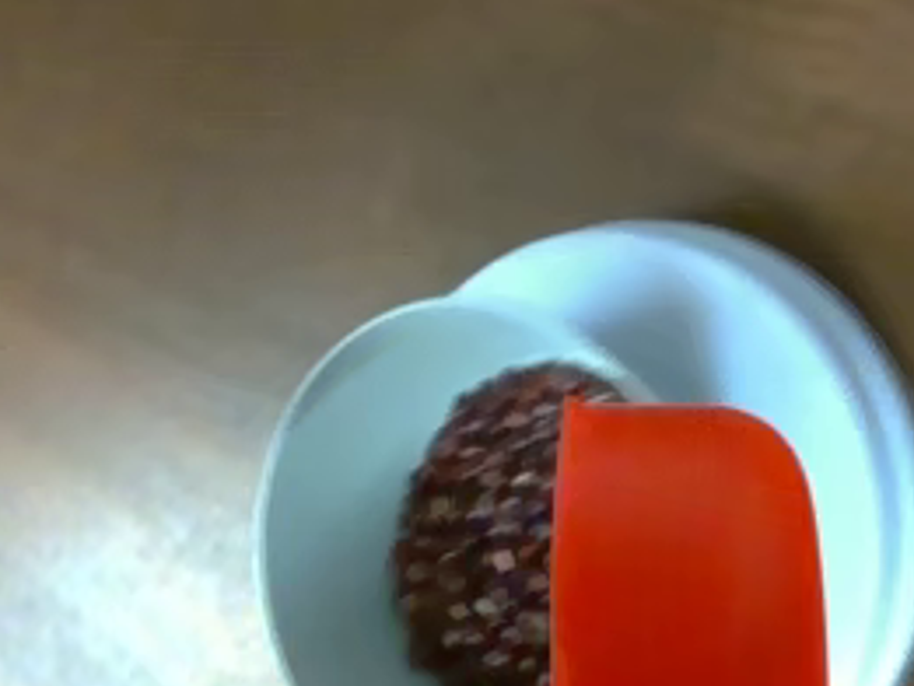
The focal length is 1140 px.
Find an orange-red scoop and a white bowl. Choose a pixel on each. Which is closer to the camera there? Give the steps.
Orange-red scoop: pixel (691, 600), depth ≈ 10.9 cm
White bowl: pixel (372, 404), depth ≈ 28.0 cm
Compare the depths: 10.9 < 28.0
Answer: orange-red scoop
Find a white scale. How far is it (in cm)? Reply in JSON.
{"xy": [705, 309], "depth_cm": 26.3}
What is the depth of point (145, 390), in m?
0.42
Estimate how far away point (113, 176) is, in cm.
42.6
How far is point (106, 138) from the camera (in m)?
0.43
